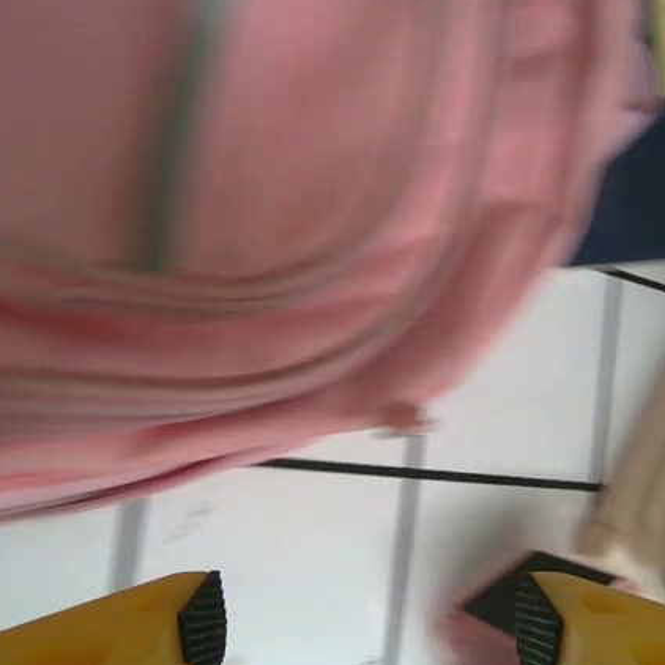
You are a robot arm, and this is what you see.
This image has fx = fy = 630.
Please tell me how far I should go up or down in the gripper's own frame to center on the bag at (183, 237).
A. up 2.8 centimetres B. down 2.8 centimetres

A.

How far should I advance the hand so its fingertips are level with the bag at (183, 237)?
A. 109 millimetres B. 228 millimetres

A.

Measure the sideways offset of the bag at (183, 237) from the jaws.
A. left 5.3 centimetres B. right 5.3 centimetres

A.

